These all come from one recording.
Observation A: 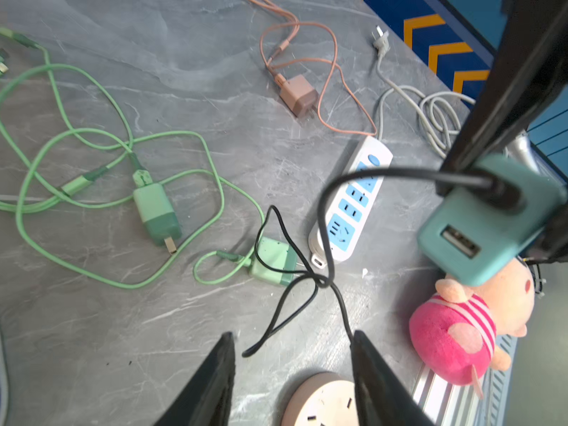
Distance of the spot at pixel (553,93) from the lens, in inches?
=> 3.4 inches
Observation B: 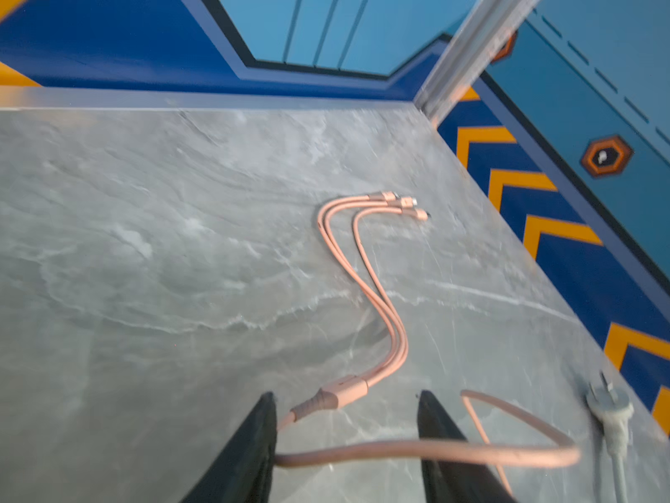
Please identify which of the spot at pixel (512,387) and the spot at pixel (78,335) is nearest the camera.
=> The spot at pixel (78,335)
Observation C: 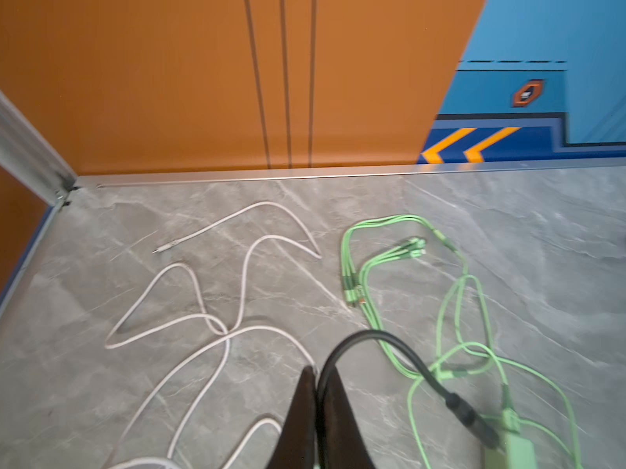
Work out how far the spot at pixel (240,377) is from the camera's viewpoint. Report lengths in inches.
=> 11.3 inches
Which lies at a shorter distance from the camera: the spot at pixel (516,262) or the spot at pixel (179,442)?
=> The spot at pixel (179,442)
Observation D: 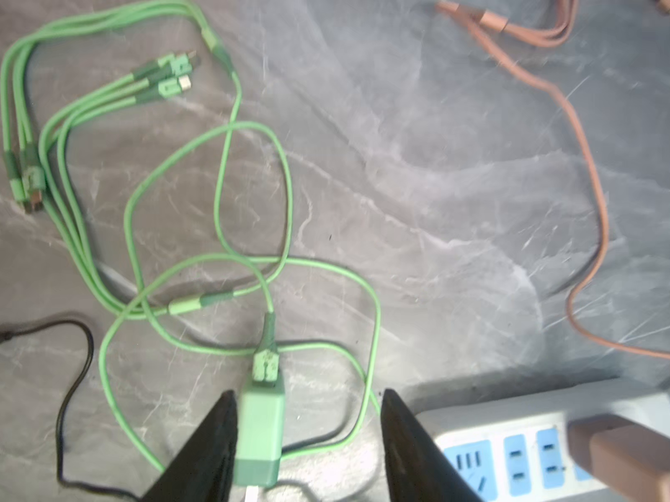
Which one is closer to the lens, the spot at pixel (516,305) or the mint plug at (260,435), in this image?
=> The mint plug at (260,435)
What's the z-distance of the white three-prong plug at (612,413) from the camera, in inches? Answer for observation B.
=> 9.3 inches
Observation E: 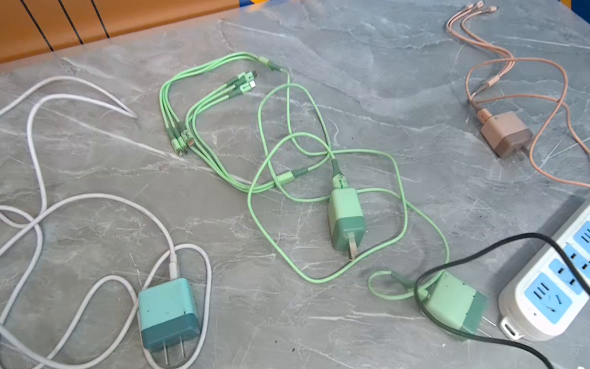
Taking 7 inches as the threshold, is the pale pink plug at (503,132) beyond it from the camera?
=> Yes
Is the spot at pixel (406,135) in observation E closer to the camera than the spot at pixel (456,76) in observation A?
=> Yes
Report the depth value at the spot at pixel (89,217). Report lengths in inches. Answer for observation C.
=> 15.2 inches
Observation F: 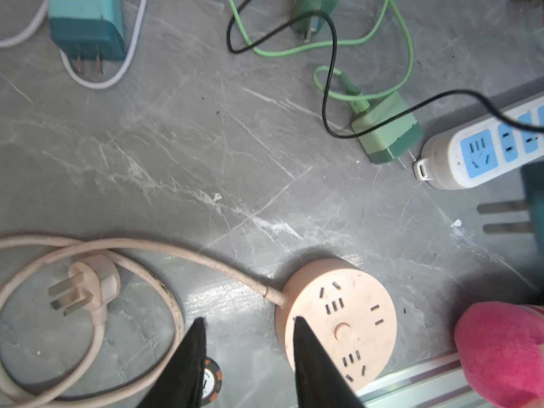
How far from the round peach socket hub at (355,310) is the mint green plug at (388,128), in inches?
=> 5.7 inches
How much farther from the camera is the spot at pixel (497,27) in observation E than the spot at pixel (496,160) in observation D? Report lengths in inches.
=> 12.3 inches
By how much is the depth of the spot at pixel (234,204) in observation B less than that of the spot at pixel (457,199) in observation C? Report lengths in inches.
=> 8.6 inches
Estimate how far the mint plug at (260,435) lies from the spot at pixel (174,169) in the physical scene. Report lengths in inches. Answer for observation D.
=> 6.6 inches
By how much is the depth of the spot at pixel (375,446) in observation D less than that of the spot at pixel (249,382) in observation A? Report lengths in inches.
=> 1.4 inches
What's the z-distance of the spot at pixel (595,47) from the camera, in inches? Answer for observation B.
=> 12.0 inches
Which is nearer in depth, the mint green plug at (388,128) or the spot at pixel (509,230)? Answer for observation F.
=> The mint green plug at (388,128)
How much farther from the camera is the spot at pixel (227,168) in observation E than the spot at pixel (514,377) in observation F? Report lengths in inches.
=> 7.1 inches
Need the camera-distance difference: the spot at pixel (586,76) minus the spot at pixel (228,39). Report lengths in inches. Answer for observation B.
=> 2.9 inches
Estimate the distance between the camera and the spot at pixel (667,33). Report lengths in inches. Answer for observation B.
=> 10.4 inches
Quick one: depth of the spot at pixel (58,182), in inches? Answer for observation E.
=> 14.4 inches
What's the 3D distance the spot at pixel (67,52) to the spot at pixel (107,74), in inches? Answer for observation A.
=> 1.8 inches
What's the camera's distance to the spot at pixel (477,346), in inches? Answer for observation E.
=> 11.5 inches
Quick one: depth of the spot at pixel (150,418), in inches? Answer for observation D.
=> 6.9 inches
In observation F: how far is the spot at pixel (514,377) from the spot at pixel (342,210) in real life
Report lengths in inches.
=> 7.1 inches
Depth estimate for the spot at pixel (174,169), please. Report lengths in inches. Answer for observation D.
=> 7.4 inches
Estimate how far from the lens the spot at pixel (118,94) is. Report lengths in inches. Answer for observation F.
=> 6.8 inches
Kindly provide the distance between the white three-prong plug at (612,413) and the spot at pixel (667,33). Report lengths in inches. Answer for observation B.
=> 13.9 inches
